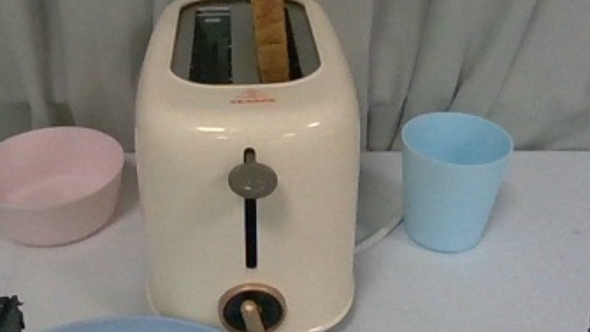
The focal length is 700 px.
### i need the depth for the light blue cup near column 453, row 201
48.1 cm

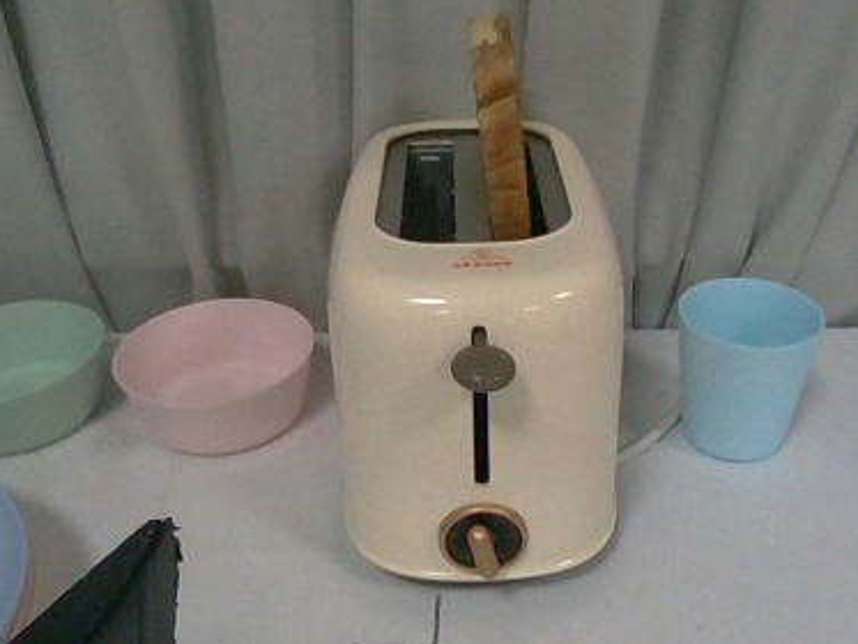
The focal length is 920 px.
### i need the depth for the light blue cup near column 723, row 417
49.4 cm

